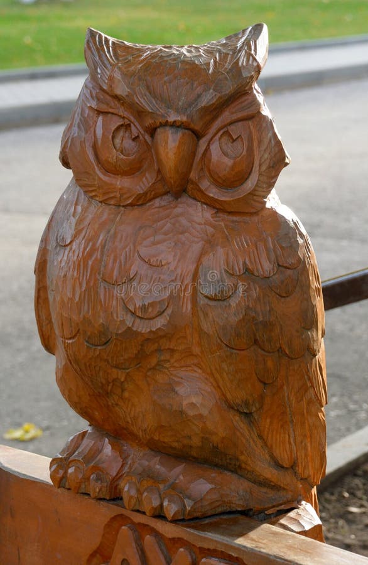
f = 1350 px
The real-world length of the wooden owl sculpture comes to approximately 1.6 ft.
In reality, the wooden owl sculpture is 1.0 ft wide.
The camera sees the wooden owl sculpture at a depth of 4.5 ft.
